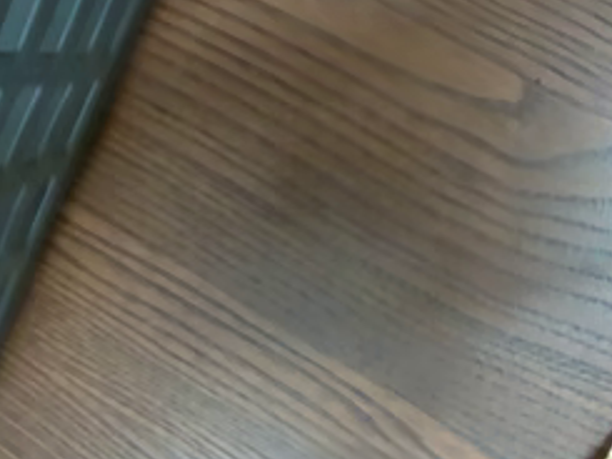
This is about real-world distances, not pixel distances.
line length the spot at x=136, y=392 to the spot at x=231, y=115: 12 cm
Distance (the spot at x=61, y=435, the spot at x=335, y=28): 20 cm
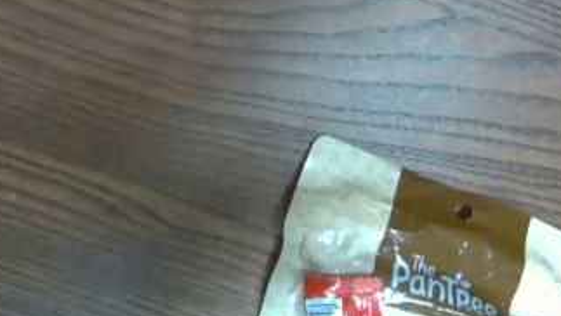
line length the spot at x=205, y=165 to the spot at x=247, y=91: 4 cm
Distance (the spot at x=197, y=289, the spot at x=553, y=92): 19 cm
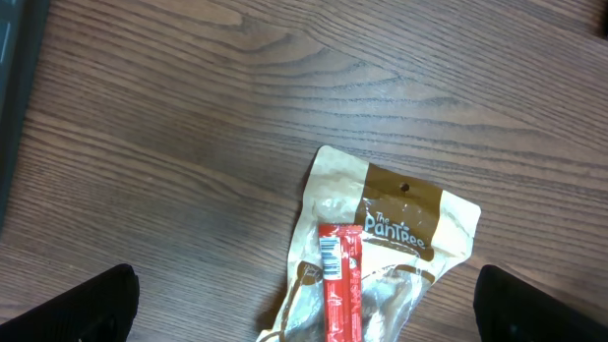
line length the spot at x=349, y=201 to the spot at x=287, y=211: 5 cm
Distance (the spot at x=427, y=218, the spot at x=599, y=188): 17 cm
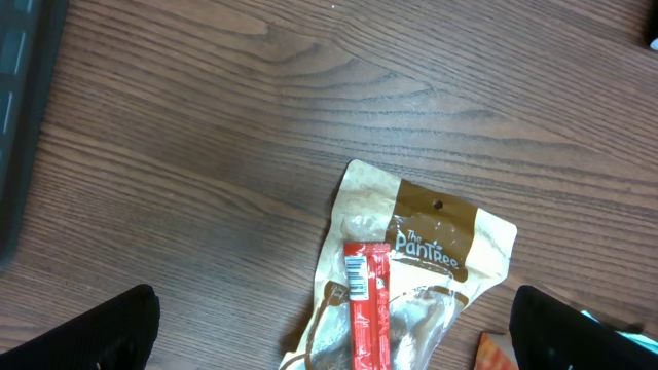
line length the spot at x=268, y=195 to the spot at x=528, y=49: 23 cm
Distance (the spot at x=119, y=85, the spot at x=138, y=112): 2 cm
